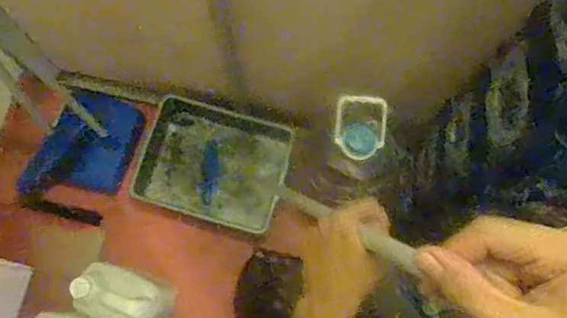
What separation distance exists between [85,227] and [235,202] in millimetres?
454

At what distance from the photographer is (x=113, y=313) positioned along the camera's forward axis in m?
1.181

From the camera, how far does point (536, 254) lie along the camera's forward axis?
10.44 inches

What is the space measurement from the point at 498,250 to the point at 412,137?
0.865 meters

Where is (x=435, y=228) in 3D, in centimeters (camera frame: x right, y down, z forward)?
(31.8, 14.7, 112.4)

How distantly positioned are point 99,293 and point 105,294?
0.013 metres

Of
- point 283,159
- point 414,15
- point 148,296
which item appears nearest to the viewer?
point 414,15

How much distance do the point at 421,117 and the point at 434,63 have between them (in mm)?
111

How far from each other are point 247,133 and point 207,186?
20.9 centimetres

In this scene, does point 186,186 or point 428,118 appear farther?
point 186,186

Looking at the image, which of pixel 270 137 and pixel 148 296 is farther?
pixel 270 137

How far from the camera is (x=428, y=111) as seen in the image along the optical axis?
1071 millimetres

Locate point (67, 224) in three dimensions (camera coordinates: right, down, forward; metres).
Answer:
(-0.627, 0.190, 1.553)

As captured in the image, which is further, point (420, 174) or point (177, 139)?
point (177, 139)

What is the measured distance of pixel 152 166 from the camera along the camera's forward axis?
1.588 meters

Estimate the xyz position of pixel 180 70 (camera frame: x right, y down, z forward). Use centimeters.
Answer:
(-29.7, -25.6, 154.7)

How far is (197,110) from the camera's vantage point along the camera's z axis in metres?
1.564

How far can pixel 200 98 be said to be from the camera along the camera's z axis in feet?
5.154

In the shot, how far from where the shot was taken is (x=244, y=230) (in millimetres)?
1529

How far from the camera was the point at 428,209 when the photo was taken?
1.117m

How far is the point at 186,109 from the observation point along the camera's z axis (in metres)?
1.571

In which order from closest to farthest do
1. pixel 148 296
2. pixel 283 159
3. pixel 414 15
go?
pixel 414 15
pixel 148 296
pixel 283 159

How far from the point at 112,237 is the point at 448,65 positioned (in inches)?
42.95
